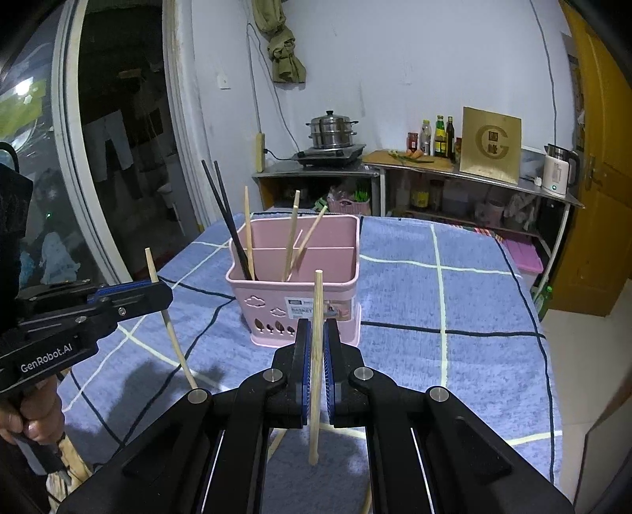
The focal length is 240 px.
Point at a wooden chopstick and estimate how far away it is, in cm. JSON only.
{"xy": [288, 252], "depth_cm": 26.7}
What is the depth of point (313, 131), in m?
1.230
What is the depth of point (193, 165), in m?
1.070
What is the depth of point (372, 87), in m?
1.182
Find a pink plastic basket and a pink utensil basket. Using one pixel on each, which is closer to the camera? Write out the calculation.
Pink plastic basket: at (336, 206), depth ≈ 126.8 cm
Pink utensil basket: at (273, 306), depth ≈ 26.6 cm
Depths: 26.6 < 126.8
Closer to the camera: pink utensil basket
